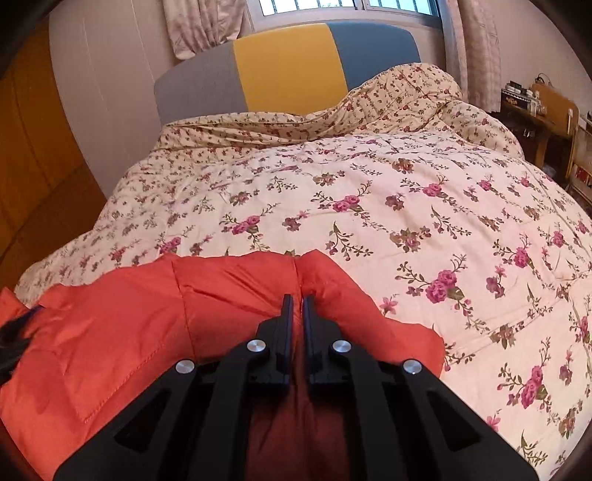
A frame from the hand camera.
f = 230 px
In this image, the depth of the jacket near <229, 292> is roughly 0.13 m.
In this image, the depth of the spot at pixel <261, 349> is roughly 0.08 m.
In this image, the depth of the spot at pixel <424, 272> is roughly 0.15 m.
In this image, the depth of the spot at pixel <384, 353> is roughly 0.09 m.
